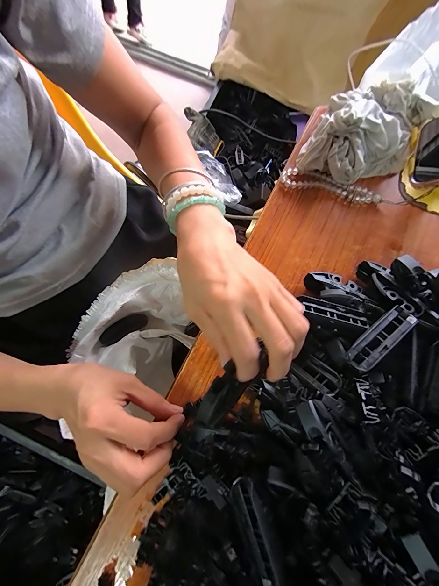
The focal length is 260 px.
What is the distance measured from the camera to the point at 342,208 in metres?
0.308

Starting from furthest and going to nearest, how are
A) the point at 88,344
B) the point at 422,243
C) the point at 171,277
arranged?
the point at 171,277 > the point at 88,344 > the point at 422,243

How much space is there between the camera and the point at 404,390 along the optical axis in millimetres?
211

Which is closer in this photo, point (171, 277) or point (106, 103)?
point (106, 103)

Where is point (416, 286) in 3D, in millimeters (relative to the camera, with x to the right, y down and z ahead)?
(181, -6, 242)

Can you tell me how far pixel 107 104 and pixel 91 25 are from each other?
5.7 cm

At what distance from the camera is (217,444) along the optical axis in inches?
8.89

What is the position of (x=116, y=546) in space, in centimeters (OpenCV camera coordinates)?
(-8.6, 21.2, 22.0)

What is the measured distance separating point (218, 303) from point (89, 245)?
22.5cm

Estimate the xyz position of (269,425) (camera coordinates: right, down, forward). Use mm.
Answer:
(45, 118, 235)

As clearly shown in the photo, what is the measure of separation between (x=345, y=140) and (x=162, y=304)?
12.26 inches

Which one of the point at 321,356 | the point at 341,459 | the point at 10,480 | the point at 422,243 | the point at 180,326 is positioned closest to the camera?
the point at 341,459

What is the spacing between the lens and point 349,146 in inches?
11.36

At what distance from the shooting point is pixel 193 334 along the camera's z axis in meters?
0.426

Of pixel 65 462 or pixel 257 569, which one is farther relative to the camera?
pixel 65 462

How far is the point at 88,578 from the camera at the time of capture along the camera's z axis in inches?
8.43

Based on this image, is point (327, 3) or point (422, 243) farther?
point (327, 3)

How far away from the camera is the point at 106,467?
0.195m

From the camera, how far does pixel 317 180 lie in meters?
0.310

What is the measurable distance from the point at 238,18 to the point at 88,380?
105.4 centimetres

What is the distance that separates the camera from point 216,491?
21.3cm

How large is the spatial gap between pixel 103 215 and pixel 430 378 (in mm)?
379

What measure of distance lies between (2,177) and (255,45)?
2.870 feet
